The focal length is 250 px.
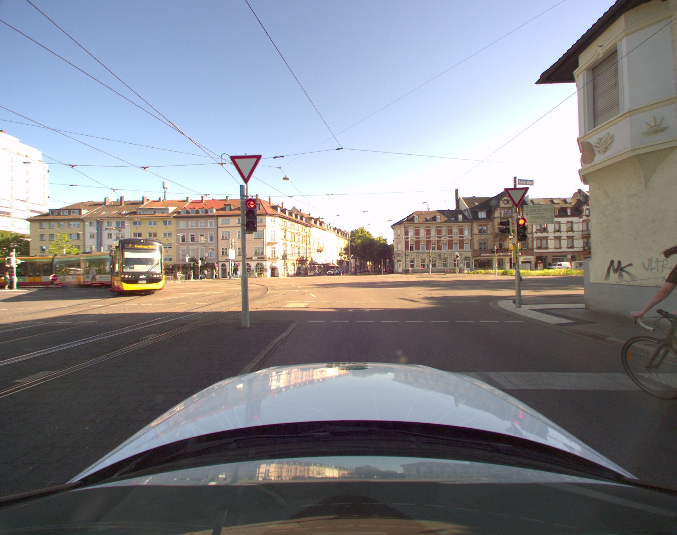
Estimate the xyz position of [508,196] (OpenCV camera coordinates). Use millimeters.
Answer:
(5811, -2424, 8887)

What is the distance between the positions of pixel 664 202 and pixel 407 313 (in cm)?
645

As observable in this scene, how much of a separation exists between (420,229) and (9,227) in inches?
4572

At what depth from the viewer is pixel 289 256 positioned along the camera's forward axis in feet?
211

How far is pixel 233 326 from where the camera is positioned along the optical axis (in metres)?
6.36

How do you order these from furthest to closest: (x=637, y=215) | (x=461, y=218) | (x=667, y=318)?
(x=461, y=218) > (x=637, y=215) > (x=667, y=318)

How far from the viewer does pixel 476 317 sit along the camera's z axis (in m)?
7.39

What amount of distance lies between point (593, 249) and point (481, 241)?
55.5 meters

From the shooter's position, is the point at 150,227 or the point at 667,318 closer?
the point at 667,318

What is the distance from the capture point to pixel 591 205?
7.47 meters

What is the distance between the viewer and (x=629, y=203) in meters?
6.48

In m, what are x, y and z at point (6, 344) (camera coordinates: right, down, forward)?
(-6.71, 1.55, 5.05)

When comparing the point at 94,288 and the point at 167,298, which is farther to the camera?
the point at 94,288

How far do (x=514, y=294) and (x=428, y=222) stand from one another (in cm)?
4698

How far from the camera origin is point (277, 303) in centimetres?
1058

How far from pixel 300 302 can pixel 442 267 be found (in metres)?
52.5

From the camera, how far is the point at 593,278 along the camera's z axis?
7.47 meters

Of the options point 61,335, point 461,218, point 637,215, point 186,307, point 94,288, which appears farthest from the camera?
point 461,218

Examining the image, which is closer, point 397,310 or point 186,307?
point 397,310

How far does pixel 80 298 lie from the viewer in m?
15.1

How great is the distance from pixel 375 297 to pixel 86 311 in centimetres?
1149

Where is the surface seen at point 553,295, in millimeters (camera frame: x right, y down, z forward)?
(9559, 1327, 11543)

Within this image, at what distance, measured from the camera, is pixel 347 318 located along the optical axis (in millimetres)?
7447
